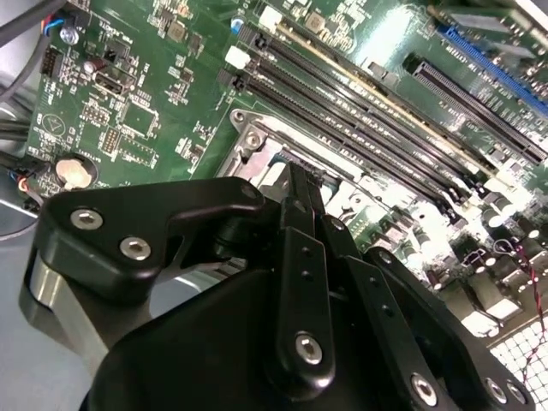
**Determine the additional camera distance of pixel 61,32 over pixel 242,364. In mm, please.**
94 millimeters behind.

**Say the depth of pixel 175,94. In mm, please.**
Roughly 173 millimeters from the viewpoint.

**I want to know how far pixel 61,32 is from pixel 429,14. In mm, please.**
Roughly 169 millimeters in a straight line.

